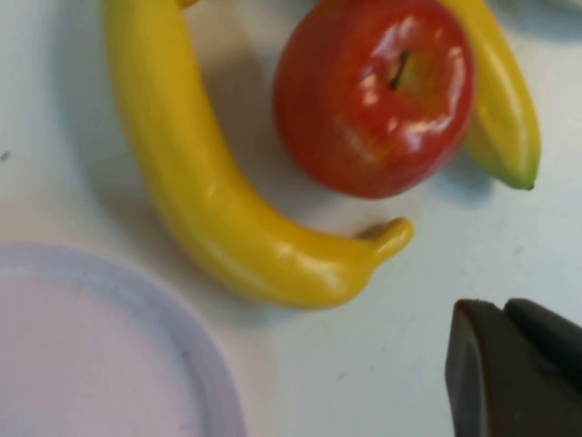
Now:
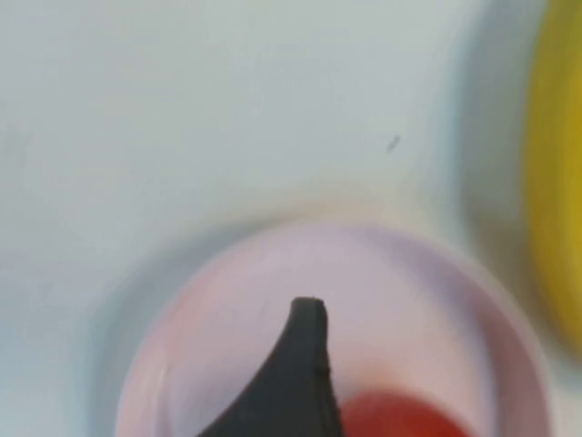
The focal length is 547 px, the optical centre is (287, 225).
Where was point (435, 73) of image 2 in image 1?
[26, 77]
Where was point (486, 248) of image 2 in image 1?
[133, 229]
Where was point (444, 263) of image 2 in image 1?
[90, 256]
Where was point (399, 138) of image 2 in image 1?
[13, 148]
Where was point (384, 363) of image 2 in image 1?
[69, 372]
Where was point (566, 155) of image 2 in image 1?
[142, 123]
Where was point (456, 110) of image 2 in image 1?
[60, 107]
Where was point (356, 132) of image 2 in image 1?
out of view
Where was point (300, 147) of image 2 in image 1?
out of view
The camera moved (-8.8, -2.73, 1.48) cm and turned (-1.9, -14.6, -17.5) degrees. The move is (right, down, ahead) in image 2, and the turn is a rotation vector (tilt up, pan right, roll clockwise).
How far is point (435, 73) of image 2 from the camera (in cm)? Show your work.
Same point in image 1: (26, 77)
Lens distortion: small
With the camera's turn undone = (26, 77) rotated by (1.9, 14.6, 17.5) degrees = (232, 22)
Parallax in x = 232 − 435 = -203 px
Pixels from centre = 232 − 287 = -55 px
Depth = (focal length × move right − pixels from centre × move ahead) / parallax = (547 × (-8.8) − (-55) × 1.48) / (-203) = (-4813.6 − (-81.4)) / (-203) = -4732.2 / (-203) = 23.3 cm
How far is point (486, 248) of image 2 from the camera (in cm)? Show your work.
Same point in image 1: (133, 229)
Lens distortion: small
With the camera's turn undone = (133, 229) rotated by (1.9, 14.6, 17.5) degrees = (282, 187)
Parallax in x = 282 − 486 = -204 px
Pixels from centre = 282 − 287 = -5 px
Depth = (focal length × move right − pixels from centre × move ahead) / parallax = (547 × (-8.8) − (-5) × 1.48) / (-204) = (-4813.6 − (-7.4)) / (-204) = -4806.2 / (-204) = 23.6 cm
